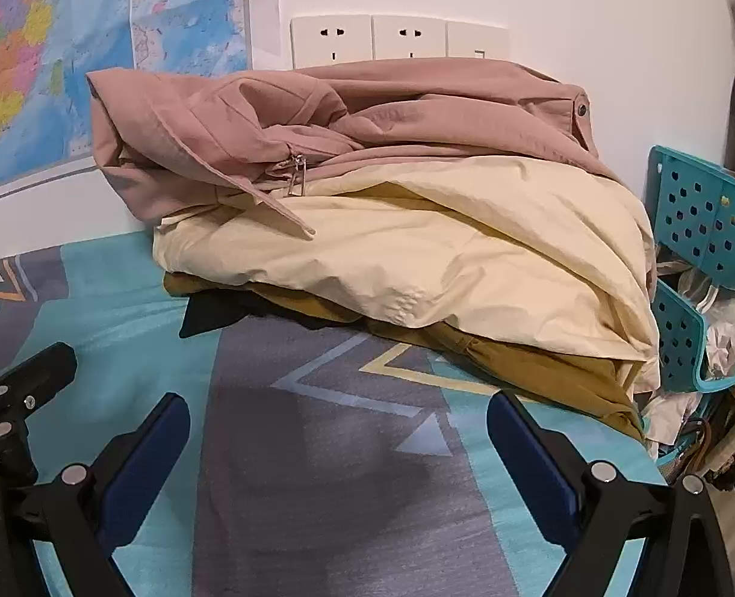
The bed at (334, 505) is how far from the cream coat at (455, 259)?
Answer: Just about 7.1 inches.
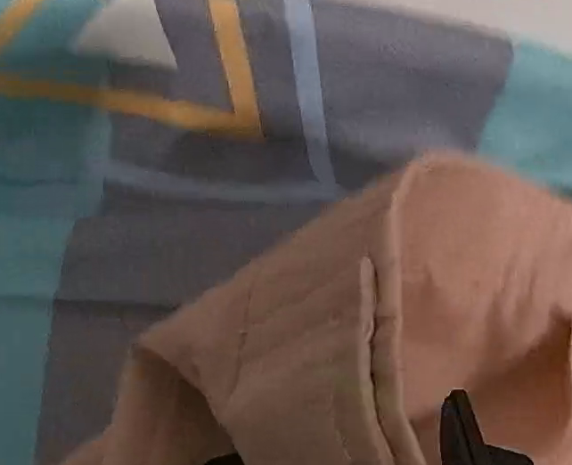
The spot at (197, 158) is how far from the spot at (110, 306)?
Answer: Just about 3.1 inches.
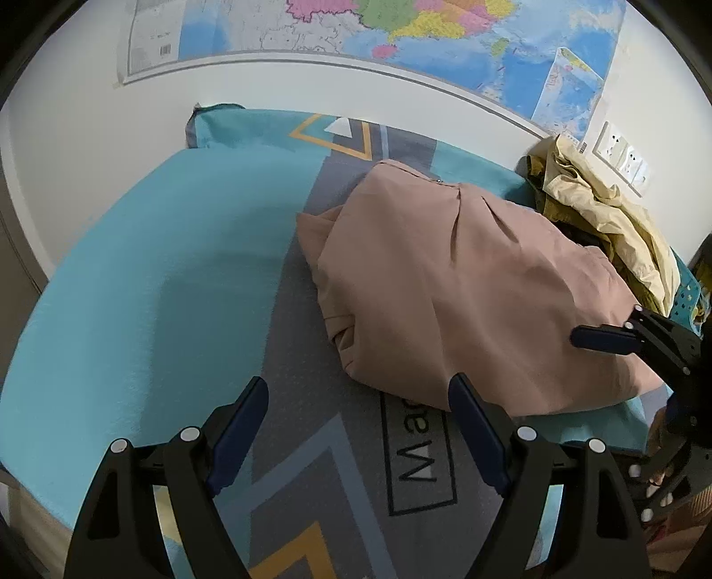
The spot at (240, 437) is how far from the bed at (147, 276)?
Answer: Just about 6.3 inches.
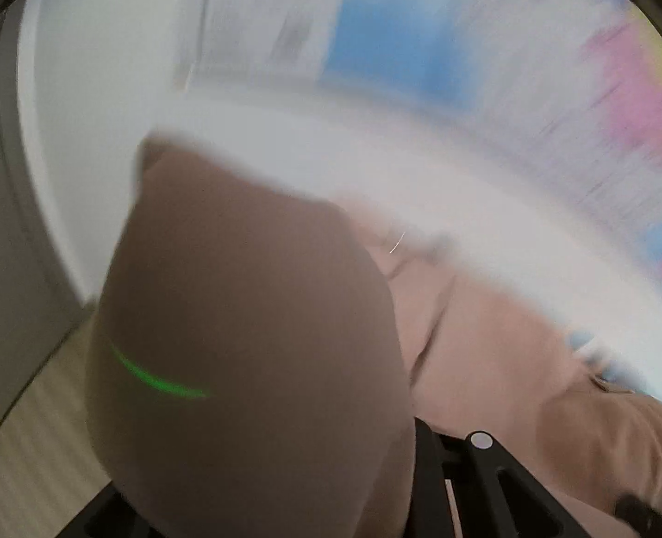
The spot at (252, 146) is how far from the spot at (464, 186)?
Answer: Just about 8.0 inches.
